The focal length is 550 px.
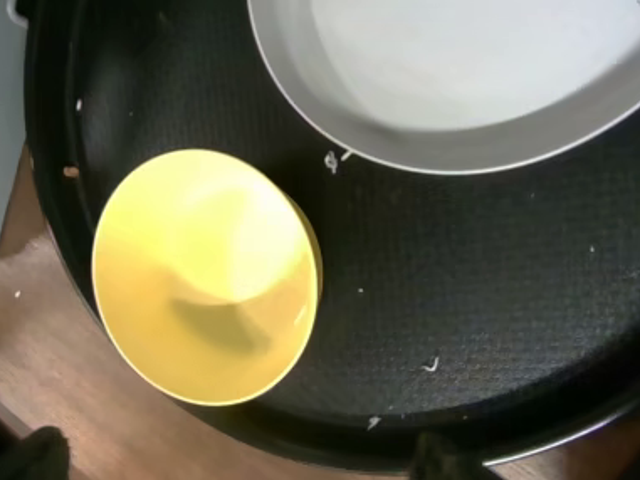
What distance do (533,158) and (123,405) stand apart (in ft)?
0.890

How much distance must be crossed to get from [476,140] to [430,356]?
0.102m

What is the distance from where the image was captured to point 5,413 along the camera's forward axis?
368 millimetres

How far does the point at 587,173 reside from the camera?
0.799 ft

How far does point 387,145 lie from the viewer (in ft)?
0.839

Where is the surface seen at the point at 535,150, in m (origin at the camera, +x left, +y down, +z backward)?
(-0.083, -0.035, -0.231)

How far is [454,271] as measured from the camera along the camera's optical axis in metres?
0.263

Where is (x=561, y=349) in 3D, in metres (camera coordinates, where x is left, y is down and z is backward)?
(-0.103, 0.048, -0.252)

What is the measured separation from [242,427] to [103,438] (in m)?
0.118

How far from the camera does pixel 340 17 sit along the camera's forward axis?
26.4 cm

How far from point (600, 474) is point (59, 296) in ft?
1.028

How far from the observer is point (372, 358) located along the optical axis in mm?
278

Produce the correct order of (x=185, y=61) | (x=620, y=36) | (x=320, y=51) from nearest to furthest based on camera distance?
(x=620, y=36) → (x=320, y=51) → (x=185, y=61)

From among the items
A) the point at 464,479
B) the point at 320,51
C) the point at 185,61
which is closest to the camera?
the point at 464,479

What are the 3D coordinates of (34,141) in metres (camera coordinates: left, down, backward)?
(0.172, -0.060, -0.308)

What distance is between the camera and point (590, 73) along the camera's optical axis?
0.238 meters

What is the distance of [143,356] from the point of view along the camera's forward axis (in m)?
0.270

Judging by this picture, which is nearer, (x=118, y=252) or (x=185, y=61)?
(x=118, y=252)

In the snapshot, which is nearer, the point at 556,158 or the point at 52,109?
the point at 556,158

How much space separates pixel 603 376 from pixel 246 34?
22.8 cm

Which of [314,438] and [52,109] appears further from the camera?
[52,109]

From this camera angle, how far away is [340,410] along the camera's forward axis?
28.6cm

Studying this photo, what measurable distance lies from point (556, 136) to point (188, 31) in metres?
0.188
